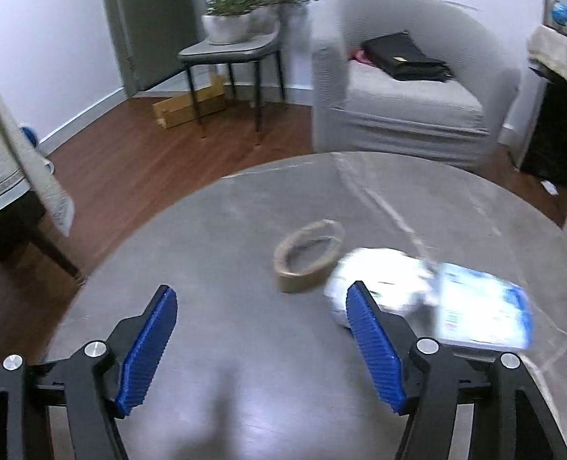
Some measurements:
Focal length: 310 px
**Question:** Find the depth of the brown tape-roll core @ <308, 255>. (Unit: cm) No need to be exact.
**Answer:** 23 centimeters.

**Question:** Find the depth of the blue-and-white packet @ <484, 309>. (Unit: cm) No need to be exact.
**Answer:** 16 centimeters.

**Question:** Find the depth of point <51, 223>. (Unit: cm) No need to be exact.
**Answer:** 103 centimeters.

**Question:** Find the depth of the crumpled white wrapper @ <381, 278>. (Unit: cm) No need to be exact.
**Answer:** 16 centimeters.

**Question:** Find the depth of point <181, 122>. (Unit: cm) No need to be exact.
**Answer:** 154 centimeters.

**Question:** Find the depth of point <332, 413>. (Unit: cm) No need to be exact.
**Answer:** 15 centimeters.

